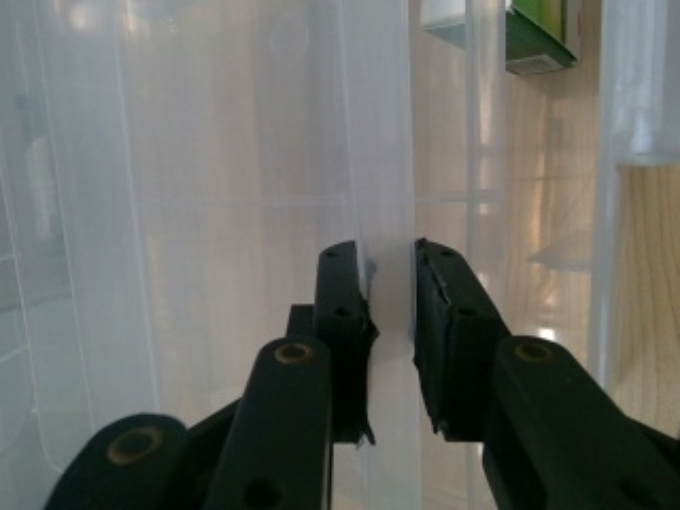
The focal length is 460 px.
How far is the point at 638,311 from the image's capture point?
0.669 feet

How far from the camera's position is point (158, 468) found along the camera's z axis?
5.2 centimetres

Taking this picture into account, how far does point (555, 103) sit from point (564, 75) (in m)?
0.012

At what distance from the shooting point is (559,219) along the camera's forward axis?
21.7 centimetres

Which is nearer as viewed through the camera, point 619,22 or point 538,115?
point 619,22

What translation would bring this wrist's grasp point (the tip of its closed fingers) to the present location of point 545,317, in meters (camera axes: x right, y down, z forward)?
(0.093, 0.024, 0.115)

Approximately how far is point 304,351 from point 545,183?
0.610ft

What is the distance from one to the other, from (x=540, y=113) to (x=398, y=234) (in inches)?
6.27

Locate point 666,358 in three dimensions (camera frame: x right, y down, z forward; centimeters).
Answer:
(14.2, 4.5, 20.0)

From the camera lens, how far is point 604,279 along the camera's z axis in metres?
0.207

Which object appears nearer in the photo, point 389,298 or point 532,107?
point 389,298

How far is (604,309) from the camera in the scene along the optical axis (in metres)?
0.209

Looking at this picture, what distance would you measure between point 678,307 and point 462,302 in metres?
0.170

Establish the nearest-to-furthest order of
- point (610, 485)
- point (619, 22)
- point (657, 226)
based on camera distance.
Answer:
point (610, 485)
point (619, 22)
point (657, 226)

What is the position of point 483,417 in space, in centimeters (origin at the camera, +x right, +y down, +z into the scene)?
(2.4, 2.8, 7.8)

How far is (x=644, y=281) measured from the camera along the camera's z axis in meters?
0.201

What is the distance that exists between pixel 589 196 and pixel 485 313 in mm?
164

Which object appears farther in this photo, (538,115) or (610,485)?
(538,115)

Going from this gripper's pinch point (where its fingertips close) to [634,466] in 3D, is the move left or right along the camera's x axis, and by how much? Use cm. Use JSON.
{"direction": "right", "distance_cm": 2.2}

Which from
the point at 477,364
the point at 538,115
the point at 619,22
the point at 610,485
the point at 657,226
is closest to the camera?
the point at 610,485

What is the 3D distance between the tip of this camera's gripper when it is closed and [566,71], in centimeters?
15.8

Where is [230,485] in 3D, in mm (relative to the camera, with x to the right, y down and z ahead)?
(-11, 24, 48)

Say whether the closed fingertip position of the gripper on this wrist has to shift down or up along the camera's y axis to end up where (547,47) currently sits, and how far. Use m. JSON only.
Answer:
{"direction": "up", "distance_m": 0.083}

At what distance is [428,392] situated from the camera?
85 mm

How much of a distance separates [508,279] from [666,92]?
132 mm

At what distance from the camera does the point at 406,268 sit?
0.306 ft

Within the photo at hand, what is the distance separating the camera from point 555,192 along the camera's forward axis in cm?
21.6
